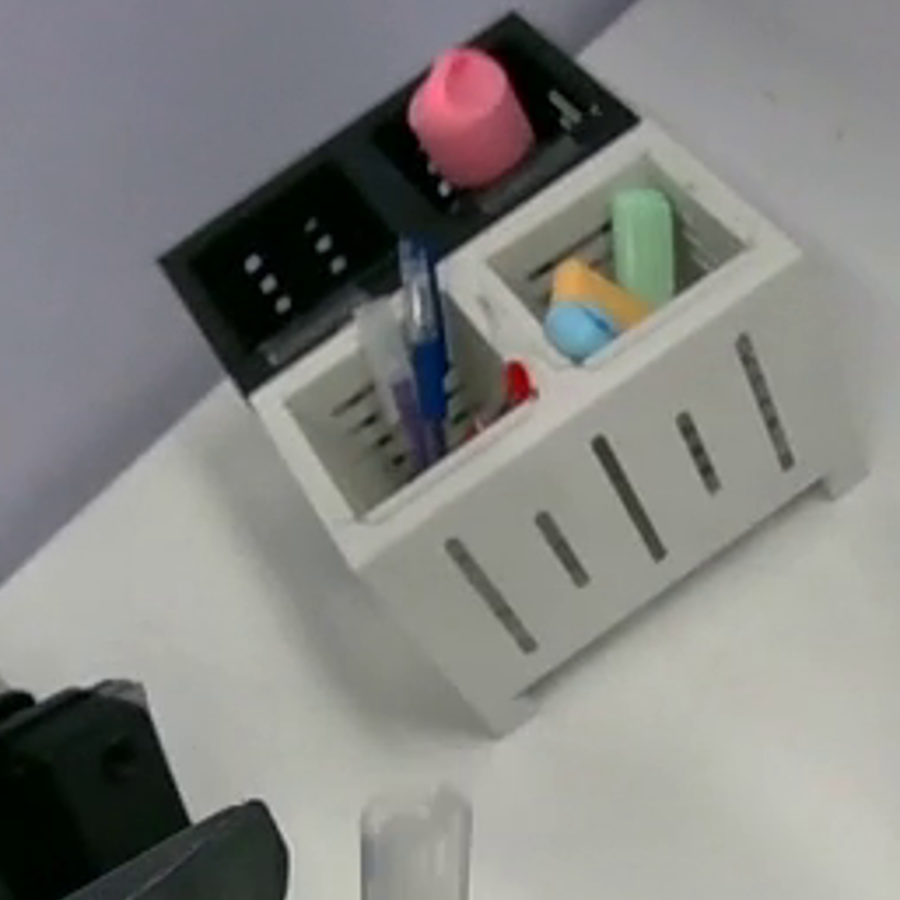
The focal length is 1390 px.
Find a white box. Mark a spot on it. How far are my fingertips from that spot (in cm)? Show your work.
Where the fingertips would meet: pixel (599, 827), depth: about 14.9 cm
White box: pixel (653, 446), depth: about 50.0 cm
Ahead = object depth - fingertip depth = 50.0 - 14.9 = 35.1 cm
Right of the fingertips: about 0.7 cm
Down from the fingertips: about -9.2 cm
Total distance = sqrt(ahead^2 + right^2 + down^2) = sqrt(35.1^2 + 0.7^2 + (-9.2)^2) = 36.3 cm
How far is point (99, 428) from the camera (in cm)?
73.7
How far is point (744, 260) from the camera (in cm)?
48.0
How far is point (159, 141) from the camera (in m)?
0.68
